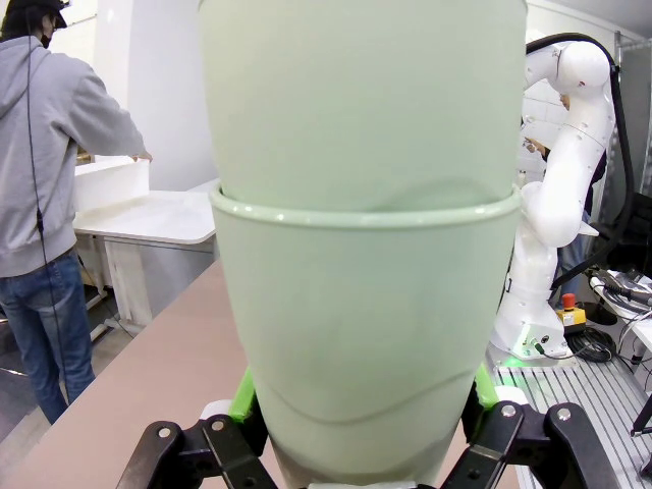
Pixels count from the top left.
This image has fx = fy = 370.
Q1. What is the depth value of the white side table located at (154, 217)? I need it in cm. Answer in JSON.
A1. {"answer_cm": 127.8}

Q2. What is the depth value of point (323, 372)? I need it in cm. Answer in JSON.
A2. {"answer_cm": 7.7}

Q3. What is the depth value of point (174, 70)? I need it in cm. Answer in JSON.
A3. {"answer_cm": 209.7}

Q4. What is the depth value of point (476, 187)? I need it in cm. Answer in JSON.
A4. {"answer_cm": 6.3}

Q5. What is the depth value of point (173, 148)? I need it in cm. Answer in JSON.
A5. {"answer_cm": 226.5}

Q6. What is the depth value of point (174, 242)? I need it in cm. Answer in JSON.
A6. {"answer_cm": 108.3}

